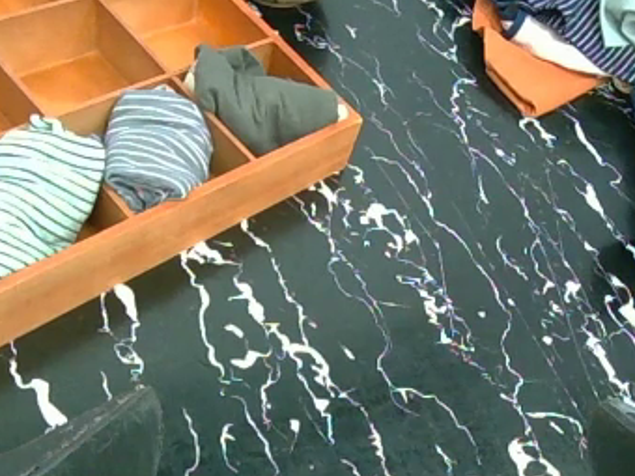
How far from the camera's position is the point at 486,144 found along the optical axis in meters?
0.586

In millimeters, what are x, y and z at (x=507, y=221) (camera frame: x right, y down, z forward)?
(142, -12, 539)

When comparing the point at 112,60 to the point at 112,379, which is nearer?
the point at 112,379

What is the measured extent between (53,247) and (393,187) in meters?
0.240

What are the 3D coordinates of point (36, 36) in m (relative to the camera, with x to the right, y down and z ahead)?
(-0.178, -0.127, 0.497)

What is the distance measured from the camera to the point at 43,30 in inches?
19.62

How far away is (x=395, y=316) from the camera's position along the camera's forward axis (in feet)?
1.519

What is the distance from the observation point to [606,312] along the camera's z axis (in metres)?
0.506

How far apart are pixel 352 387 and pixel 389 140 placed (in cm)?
21.3

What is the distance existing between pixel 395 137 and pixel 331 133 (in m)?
0.097

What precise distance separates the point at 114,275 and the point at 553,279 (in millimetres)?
299

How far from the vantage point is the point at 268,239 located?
1.570 feet

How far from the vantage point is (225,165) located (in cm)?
47.2

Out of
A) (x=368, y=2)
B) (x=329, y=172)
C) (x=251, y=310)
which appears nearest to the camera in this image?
(x=251, y=310)

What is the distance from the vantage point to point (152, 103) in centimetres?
45.5

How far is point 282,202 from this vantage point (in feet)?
1.641

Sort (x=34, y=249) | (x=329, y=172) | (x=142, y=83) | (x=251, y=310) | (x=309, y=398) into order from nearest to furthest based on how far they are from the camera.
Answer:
(x=34, y=249) → (x=309, y=398) → (x=251, y=310) → (x=142, y=83) → (x=329, y=172)

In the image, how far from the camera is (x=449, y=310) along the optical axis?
47.6 centimetres

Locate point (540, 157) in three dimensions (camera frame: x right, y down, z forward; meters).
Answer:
(0.183, -0.066, 0.592)

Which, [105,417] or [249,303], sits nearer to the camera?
[105,417]

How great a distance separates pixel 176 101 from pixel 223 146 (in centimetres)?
3.7

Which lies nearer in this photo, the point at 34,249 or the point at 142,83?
the point at 34,249

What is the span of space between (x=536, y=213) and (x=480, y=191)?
0.154 ft
